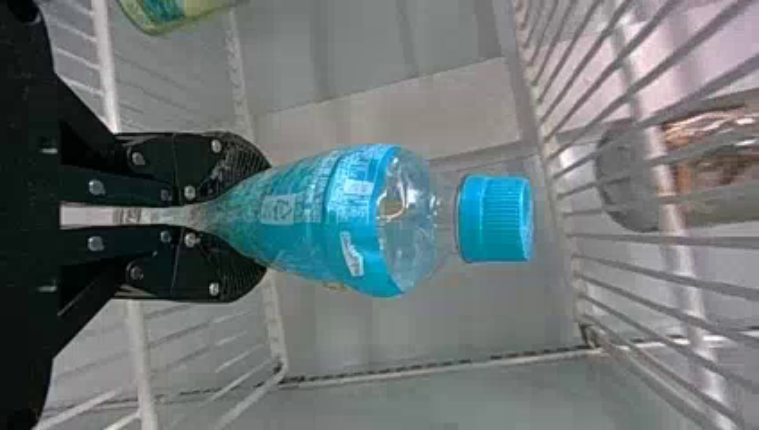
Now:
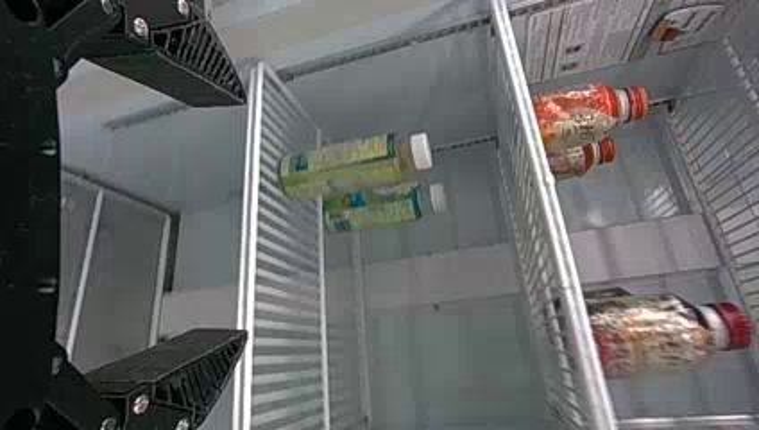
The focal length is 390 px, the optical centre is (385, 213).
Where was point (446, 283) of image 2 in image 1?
[398, 137]
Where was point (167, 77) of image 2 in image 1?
moved
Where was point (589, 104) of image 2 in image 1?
out of view
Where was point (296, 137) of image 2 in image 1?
out of view
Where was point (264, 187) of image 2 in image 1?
out of view
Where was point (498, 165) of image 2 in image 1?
out of view
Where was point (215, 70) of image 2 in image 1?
moved
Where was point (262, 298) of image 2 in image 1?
out of view
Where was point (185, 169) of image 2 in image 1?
out of view
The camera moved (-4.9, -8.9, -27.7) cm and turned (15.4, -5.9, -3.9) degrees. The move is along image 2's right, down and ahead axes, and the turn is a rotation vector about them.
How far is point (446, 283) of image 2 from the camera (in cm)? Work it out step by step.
In image 1: (398, 137)
Lens distortion: small
Corrected for the turn = (398, 137) rotated by (-15.4, 5.9, 3.9) degrees = (440, 245)
Parallax in y = 245 − 283 = -38 px
Pixels from centre = 245 − 213 = 32 px
Depth = (focal length × move down − pixels from centre × move ahead) / parallax = (390 × (-8.9) − 32 × (-27.7)) / (-38) = (-3471 − (-886.4)) / (-38) = -2584.6 / (-38) = 68.0 cm
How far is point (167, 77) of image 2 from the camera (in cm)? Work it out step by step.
In image 1: it moved, so can't triangulate
Depth by eye ≈ 13.7 cm
